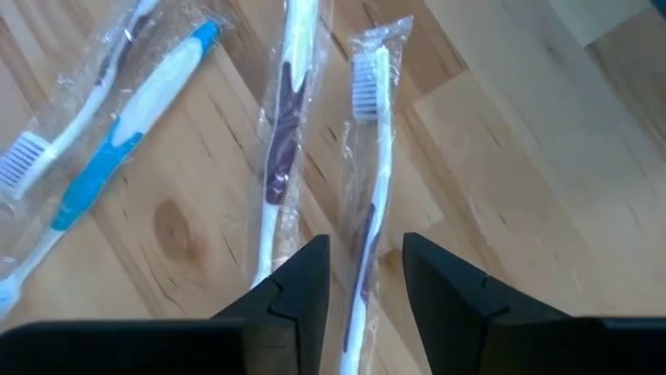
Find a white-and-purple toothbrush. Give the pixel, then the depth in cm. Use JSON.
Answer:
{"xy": [381, 185], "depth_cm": 13.8}

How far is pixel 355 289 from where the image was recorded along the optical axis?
0.464ft

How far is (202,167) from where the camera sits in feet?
0.500

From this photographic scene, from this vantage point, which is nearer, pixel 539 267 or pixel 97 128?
pixel 539 267

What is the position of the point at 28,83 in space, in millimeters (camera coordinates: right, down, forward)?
(-152, -51, 163)

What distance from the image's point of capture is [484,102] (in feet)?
0.464

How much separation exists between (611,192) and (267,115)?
146 millimetres

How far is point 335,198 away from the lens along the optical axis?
0.477 feet

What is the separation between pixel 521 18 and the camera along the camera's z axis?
142mm

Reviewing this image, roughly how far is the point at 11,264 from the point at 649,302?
0.278 m

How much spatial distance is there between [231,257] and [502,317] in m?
0.119

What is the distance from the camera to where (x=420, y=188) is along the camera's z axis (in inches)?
5.61

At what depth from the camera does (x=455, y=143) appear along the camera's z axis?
5.59 inches

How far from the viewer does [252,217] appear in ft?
0.488

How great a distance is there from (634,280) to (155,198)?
0.205 meters

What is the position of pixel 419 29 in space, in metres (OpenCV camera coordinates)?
(0.035, -0.069, 0.146)

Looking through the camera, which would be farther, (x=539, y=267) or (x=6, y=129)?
(x=6, y=129)
